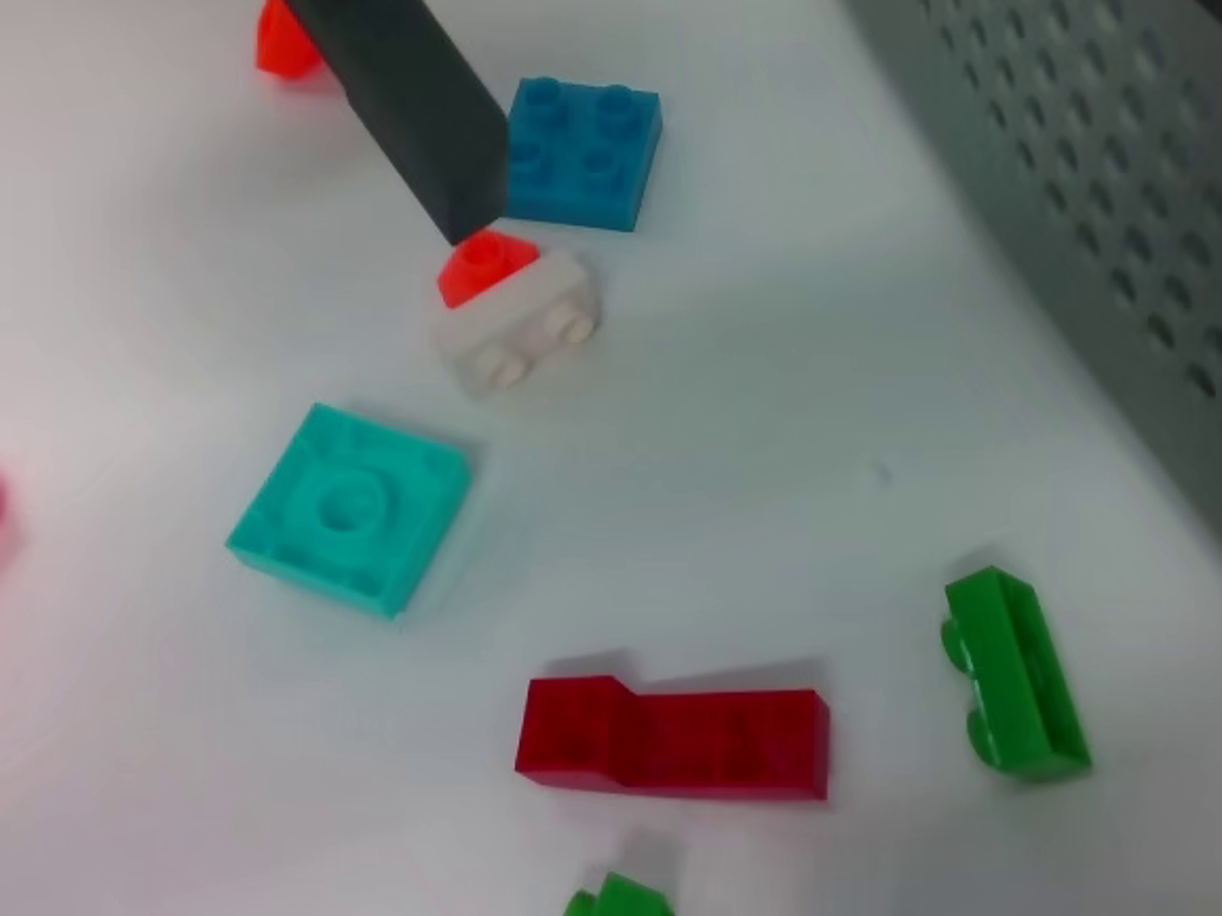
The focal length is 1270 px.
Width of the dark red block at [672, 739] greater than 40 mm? no
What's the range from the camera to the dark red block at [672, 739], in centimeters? Looks like 20.6 cm.
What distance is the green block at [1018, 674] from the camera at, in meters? I'd say 0.201 m.
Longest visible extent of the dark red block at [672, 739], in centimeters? Roughly 5.0 cm.
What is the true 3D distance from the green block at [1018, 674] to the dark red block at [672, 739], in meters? Around 0.056 m.
